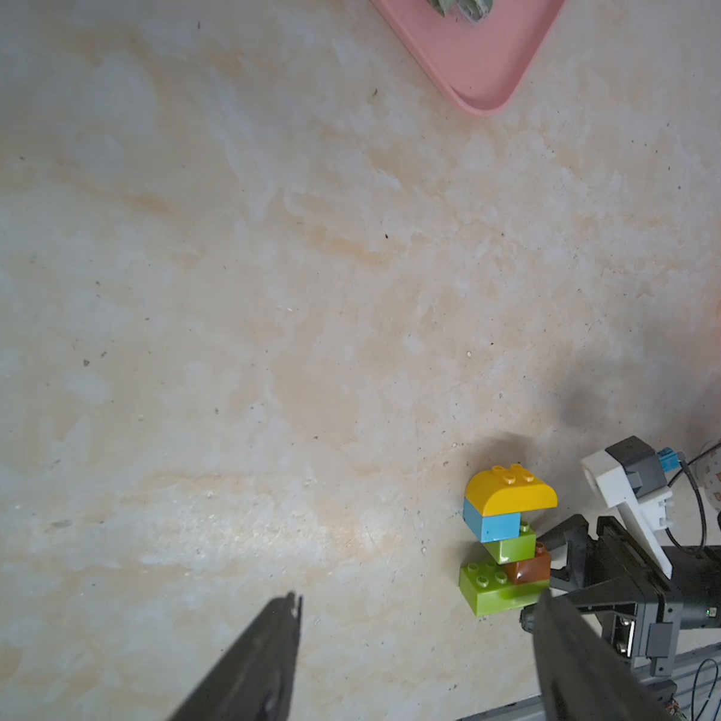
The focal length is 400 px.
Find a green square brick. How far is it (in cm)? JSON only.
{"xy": [515, 549], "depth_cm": 31.4}
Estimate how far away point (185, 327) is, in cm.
20.4
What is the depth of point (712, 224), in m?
0.403
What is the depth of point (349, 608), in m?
0.284
